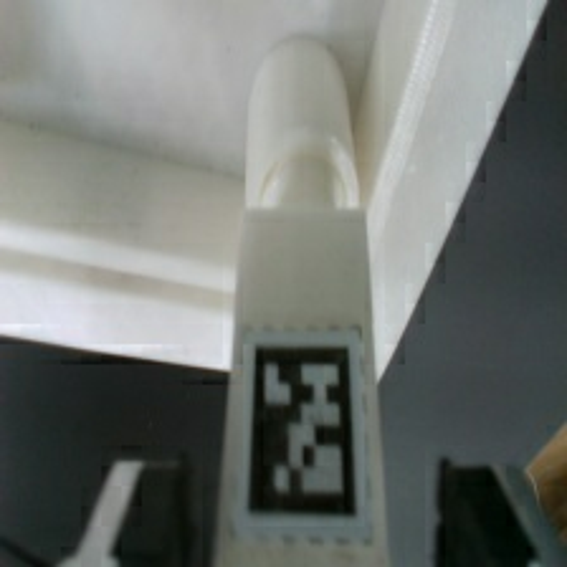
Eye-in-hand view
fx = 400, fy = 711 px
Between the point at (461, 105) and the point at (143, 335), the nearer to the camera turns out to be the point at (461, 105).
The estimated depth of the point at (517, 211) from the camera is 16.1 centimeters.
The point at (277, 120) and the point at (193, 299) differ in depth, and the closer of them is the point at (277, 120).
